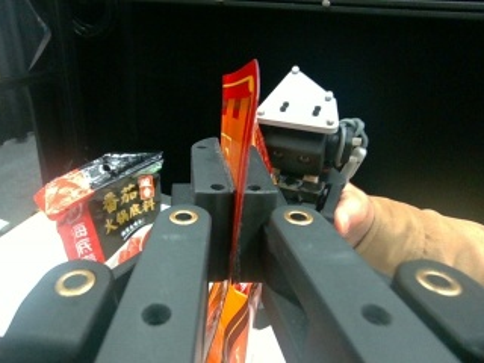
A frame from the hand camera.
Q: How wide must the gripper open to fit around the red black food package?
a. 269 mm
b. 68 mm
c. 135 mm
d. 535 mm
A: c
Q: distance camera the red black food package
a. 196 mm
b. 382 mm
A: b
